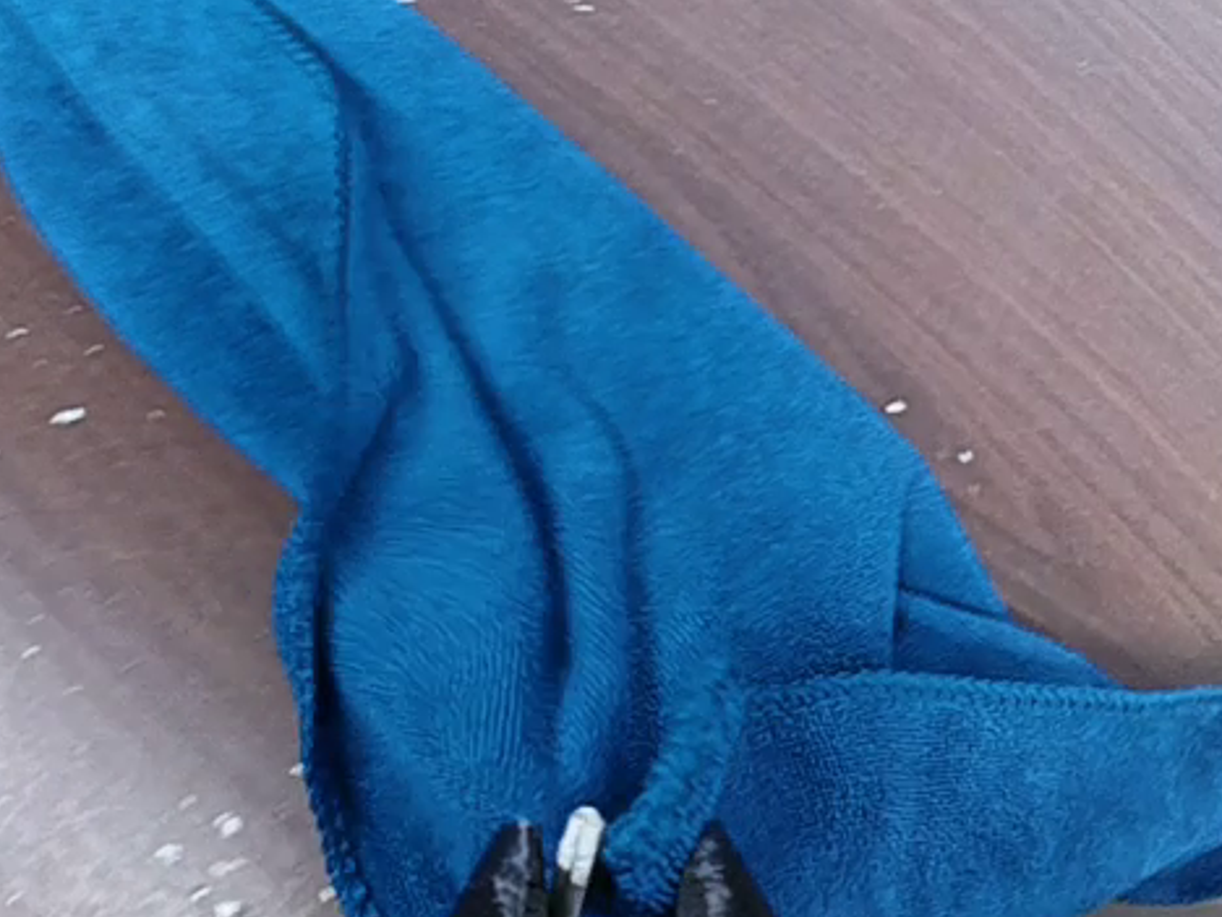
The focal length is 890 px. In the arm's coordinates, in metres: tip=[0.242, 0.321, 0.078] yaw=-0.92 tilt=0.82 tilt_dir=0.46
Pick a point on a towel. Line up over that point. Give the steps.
Towel: pixel (617, 563)
Where the gripper would land: (556, 821)
Error right in the picture ~ 0.012 m
Error up in the picture ~ 0.047 m
Picture right, in the arm's axes = (cos(yaw), sin(yaw)) = (cos(-0.92), sin(-0.92)) = (0.606, -0.796)
Picture up, in the arm's axes = (-sin(yaw), cos(yaw)) = (0.796, 0.606)
Move = error right * picture right + error up * picture up = 0.012 * (0.606, -0.796) + 0.047 * (0.796, 0.606) = (0.045, 0.019) m
Goal = tip + move = (0.242, 0.321) + (0.045, 0.019) = (0.287, 0.340) m
Length of the move = sqrt(0.045**2 + 0.019**2) = 0.049 m
Lined up before the move (within 0.02 m)? 0.049 >= 0.02, so no
